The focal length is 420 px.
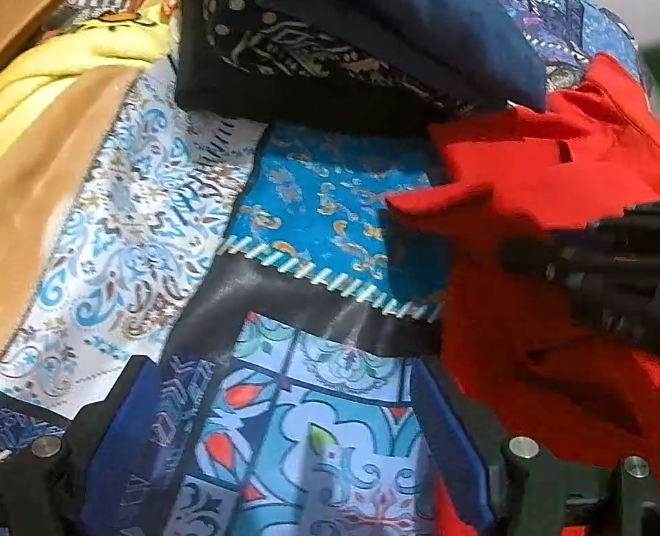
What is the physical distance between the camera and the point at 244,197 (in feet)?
0.84

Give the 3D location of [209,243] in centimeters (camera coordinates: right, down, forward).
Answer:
(-7.1, -1.4, 24.1)

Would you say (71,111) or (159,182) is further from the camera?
(159,182)

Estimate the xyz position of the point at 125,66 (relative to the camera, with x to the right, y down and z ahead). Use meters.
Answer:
(-0.132, -0.134, 0.231)

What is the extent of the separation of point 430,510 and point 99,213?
22.5cm

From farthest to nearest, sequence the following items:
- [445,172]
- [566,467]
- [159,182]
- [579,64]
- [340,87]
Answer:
1. [579,64]
2. [445,172]
3. [340,87]
4. [159,182]
5. [566,467]

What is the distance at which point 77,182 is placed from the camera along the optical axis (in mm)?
194

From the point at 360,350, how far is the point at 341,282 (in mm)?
41

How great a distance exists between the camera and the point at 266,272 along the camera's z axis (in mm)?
235

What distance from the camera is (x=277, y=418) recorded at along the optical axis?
0.20 metres

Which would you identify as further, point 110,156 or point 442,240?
point 442,240

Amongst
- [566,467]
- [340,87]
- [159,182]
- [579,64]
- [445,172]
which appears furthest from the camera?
[579,64]

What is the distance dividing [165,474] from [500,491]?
0.533 feet

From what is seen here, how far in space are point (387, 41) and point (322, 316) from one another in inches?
6.30

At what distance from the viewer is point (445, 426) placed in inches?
3.59

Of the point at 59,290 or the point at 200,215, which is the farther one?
the point at 200,215

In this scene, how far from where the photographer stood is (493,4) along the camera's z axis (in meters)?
0.24

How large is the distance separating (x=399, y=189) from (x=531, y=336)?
0.15 metres

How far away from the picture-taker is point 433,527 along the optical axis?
0.543 feet

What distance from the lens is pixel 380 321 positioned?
24.5cm

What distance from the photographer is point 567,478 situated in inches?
2.66

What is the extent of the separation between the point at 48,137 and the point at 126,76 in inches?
2.69

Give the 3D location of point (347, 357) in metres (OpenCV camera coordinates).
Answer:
(0.010, 0.049, 0.230)
